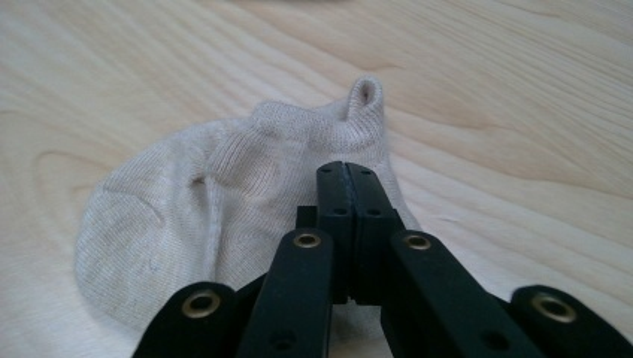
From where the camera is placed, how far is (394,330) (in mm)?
72

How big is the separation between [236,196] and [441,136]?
86 mm

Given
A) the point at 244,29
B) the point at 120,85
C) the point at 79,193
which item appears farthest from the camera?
the point at 244,29

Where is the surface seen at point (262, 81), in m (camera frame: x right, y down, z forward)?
(-0.023, -0.043, 0.140)

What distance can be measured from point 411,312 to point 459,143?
0.090 metres

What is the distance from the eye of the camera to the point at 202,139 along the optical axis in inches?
4.14

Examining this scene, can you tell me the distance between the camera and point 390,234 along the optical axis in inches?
2.96

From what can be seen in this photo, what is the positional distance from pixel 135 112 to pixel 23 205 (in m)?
0.048

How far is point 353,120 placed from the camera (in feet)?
0.378

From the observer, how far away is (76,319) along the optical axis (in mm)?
93

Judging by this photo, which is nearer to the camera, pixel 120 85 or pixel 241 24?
pixel 120 85

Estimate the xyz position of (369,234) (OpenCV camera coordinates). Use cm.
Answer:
(1.3, 1.3, 7.6)

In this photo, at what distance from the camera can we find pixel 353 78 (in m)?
0.144

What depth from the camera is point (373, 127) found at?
0.113 m

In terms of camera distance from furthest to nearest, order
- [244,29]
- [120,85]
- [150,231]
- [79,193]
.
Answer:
1. [244,29]
2. [120,85]
3. [79,193]
4. [150,231]

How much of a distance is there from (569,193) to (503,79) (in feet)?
0.195

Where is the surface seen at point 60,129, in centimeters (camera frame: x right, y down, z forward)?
(-9.7, -1.9, 12.2)

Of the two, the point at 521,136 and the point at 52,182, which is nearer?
the point at 52,182

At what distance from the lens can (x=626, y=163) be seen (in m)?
0.133

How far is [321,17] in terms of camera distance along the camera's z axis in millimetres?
162

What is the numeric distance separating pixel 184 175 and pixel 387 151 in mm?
68

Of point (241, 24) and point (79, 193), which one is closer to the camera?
point (79, 193)

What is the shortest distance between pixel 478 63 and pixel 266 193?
12.5 cm
